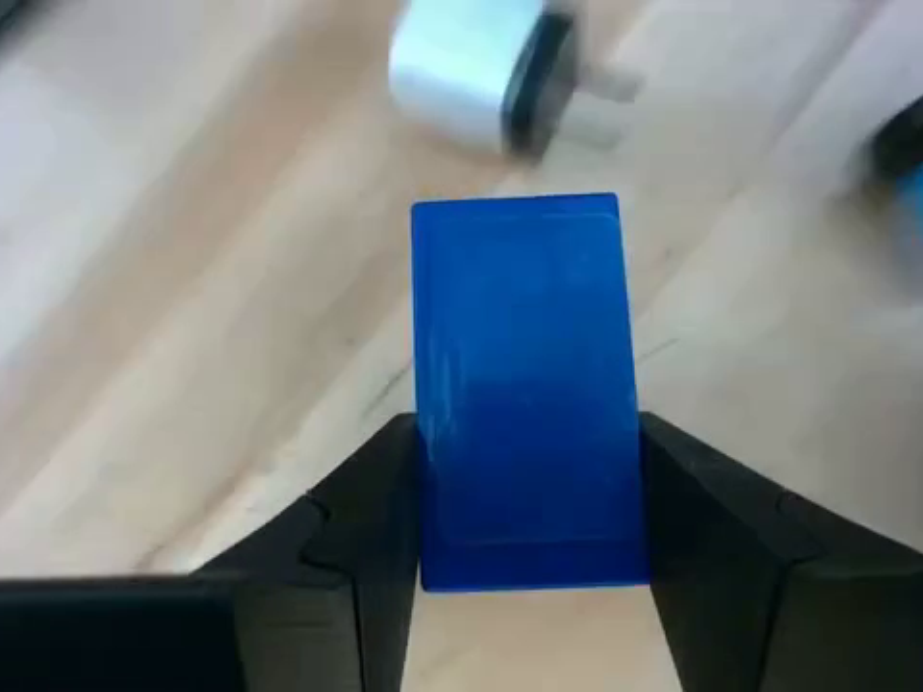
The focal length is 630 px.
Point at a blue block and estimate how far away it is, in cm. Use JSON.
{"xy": [522, 310], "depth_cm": 9.3}
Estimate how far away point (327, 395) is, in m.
0.146
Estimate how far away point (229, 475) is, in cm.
14.5
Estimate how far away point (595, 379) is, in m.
0.091
